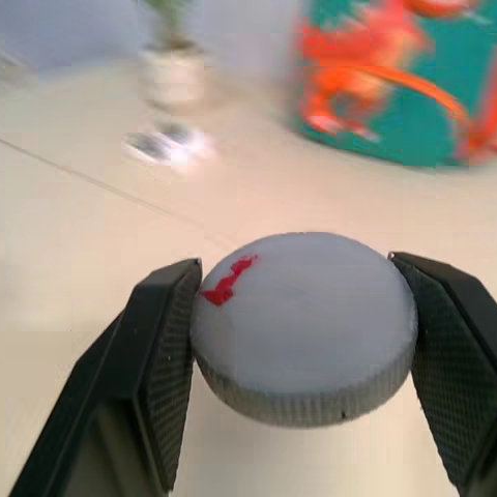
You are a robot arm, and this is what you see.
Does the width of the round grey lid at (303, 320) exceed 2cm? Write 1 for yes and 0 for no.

1

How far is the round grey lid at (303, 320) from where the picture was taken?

Approx. 0.078m.

